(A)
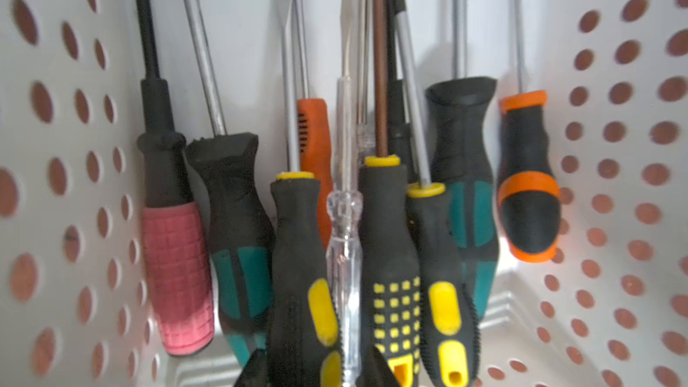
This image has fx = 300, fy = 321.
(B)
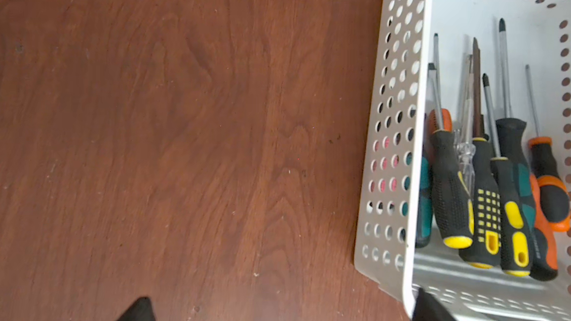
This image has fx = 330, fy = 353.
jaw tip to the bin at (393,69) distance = 204 mm.
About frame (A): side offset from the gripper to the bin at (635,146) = Right 127 mm.
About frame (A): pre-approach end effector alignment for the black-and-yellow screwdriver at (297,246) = Left 6 mm and up 25 mm.
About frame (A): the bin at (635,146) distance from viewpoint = 117 mm.
